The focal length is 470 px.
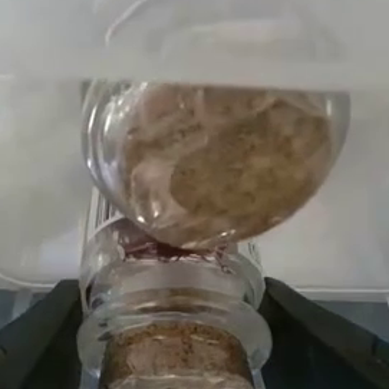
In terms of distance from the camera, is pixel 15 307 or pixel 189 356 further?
pixel 15 307

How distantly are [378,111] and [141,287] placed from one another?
0.302 feet

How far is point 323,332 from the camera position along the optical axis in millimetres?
79

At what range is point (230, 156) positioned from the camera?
0.068 meters

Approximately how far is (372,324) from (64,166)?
14.3cm

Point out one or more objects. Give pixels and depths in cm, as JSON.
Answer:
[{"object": "brown spice jar", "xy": [174, 343], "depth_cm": 8.2}]

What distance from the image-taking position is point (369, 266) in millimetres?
191

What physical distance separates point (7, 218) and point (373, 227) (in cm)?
12.9

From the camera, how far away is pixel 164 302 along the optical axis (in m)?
0.085

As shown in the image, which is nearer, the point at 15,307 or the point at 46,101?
the point at 46,101

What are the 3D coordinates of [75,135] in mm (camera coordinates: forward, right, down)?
(132, -35, -17)

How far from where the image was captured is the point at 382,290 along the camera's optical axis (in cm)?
20.4

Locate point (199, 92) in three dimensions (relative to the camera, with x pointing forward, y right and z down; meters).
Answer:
(0.063, 0.000, -0.013)

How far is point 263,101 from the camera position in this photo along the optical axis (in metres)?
0.064

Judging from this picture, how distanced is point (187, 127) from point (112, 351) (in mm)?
44

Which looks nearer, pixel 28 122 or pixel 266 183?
pixel 266 183

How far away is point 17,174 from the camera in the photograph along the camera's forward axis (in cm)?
13.8

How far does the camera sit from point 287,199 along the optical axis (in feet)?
0.241
